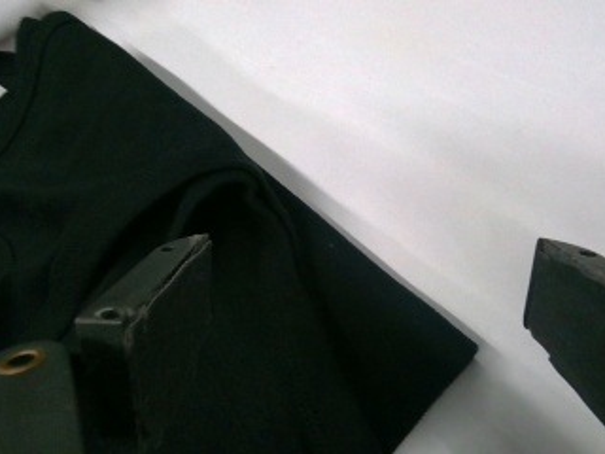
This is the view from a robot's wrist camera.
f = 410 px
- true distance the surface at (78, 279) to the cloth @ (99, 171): 2.5 in
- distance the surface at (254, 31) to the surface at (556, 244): 8.8 in
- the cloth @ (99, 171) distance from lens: 8.0 in
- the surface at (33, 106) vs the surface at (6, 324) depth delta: 2.3 in
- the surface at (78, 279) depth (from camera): 6.4 in
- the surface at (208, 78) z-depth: 9.6 in
